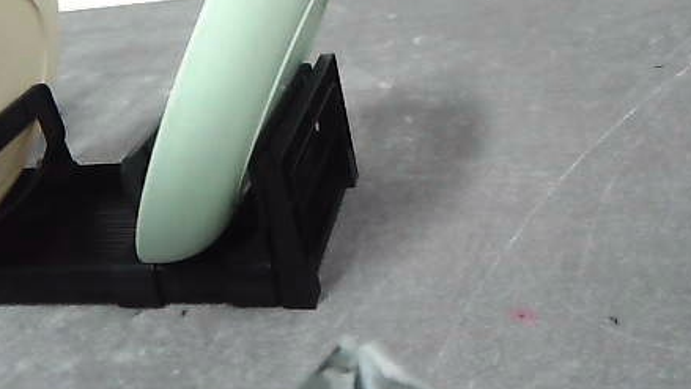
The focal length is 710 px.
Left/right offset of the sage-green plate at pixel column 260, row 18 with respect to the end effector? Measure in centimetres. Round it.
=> Left 3 centimetres
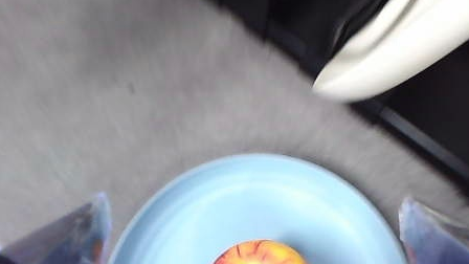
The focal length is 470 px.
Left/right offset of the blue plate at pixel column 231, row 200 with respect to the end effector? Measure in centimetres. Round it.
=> Left 2 centimetres
